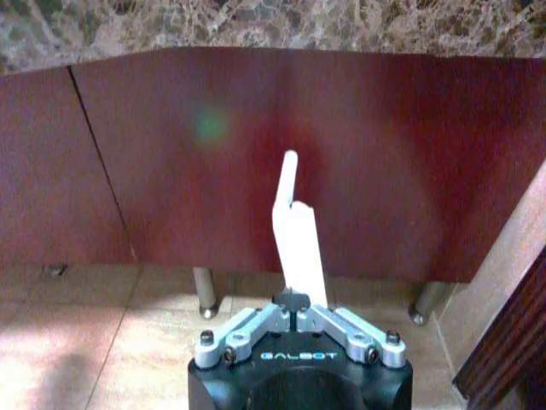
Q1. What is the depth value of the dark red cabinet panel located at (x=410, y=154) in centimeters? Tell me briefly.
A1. 46.0 cm or so.

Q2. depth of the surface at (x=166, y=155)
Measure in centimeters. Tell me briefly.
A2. Close to 48.2 cm.

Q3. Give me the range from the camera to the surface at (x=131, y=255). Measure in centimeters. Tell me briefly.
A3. Depth: 62.2 cm.

